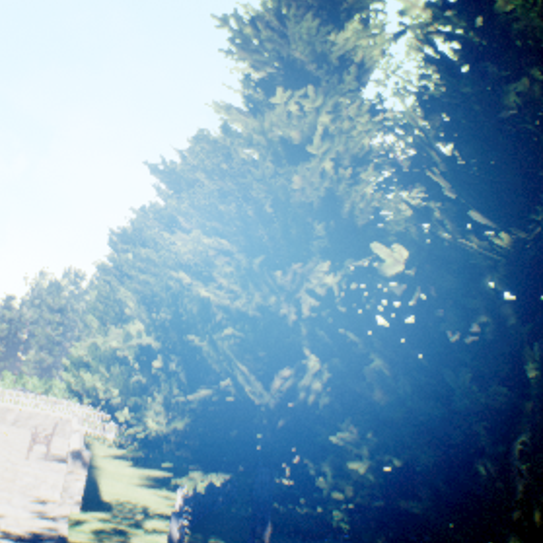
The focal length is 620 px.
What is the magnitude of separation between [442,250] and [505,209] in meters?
1.51

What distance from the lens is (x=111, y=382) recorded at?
2069 cm

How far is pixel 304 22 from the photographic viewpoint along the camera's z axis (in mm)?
13189

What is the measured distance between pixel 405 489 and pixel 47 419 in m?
22.5

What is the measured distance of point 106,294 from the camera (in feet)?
105

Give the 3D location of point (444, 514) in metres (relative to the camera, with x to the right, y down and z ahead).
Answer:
(1.25, 1.81, 5.44)

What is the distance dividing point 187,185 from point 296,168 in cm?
1174

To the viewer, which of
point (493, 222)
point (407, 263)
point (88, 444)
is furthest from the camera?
point (88, 444)

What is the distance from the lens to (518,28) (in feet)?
21.4

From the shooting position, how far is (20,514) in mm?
10255

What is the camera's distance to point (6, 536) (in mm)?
8790

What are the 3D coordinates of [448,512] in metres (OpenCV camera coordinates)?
(1.29, 1.81, 5.46)

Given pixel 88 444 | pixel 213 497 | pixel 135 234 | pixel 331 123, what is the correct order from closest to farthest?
pixel 331 123 → pixel 213 497 → pixel 88 444 → pixel 135 234

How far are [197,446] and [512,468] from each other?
727 cm

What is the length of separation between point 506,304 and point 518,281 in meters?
0.25

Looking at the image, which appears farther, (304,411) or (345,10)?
(345,10)

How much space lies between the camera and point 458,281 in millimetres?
6025

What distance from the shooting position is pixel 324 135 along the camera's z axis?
12.5m

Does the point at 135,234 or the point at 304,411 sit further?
the point at 135,234

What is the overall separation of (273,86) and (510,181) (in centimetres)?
796

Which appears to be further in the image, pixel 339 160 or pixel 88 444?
pixel 88 444

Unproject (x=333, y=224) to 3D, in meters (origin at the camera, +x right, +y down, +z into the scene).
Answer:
(1.14, -0.98, 12.66)

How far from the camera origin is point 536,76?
6.61m
